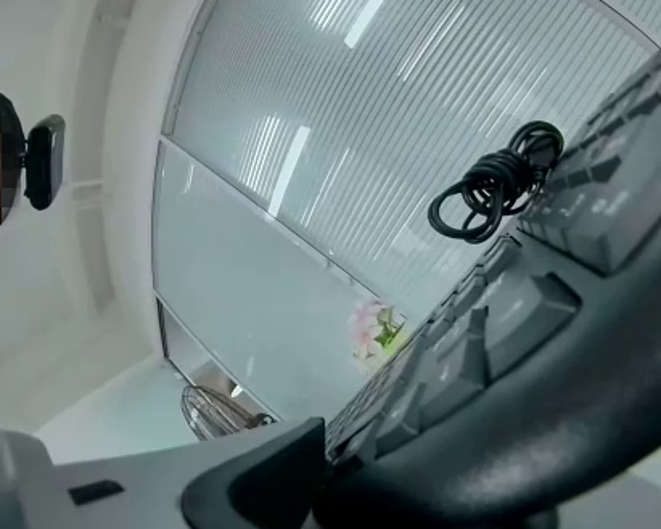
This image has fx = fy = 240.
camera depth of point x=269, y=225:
34.9 inches
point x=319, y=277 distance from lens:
32.6 inches
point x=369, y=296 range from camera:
29.1 inches
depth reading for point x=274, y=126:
30.7 inches
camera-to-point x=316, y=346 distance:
36.8 inches
